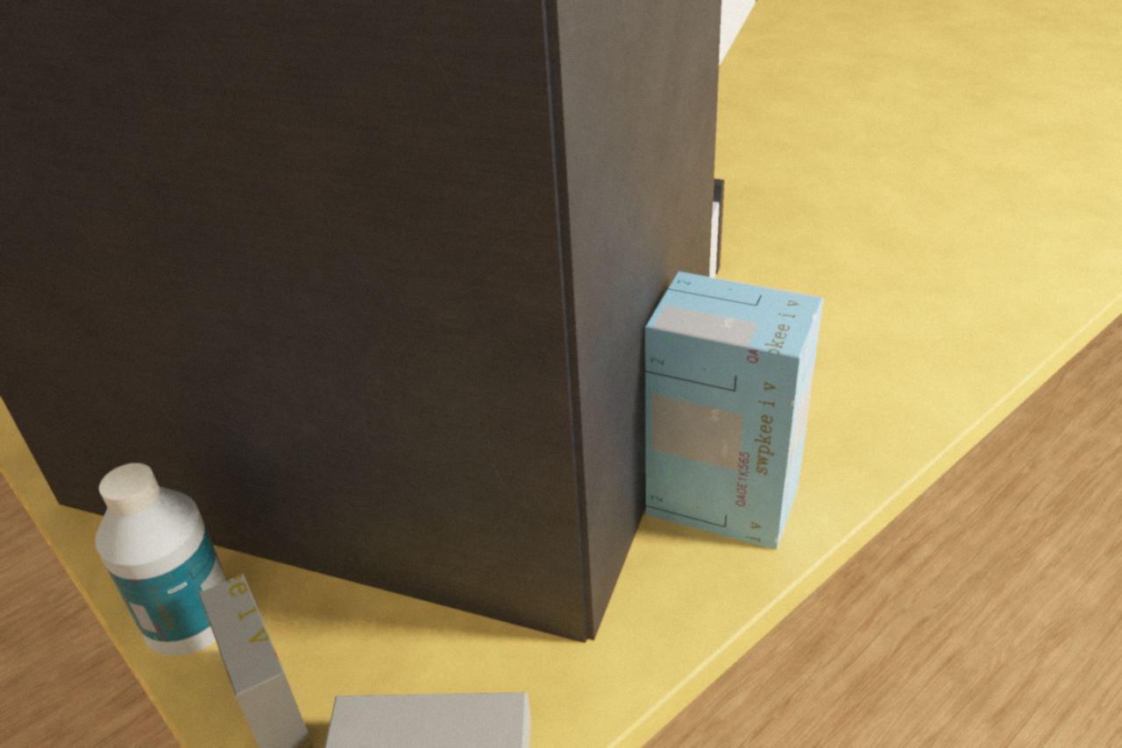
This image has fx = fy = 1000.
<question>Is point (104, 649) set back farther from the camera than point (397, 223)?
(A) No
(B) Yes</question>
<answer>B</answer>
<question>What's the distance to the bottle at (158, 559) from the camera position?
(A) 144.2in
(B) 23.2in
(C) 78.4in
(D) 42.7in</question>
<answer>B</answer>
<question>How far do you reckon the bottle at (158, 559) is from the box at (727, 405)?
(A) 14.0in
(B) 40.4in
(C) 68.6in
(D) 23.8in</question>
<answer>A</answer>
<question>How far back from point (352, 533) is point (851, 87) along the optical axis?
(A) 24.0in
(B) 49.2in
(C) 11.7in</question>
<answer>A</answer>
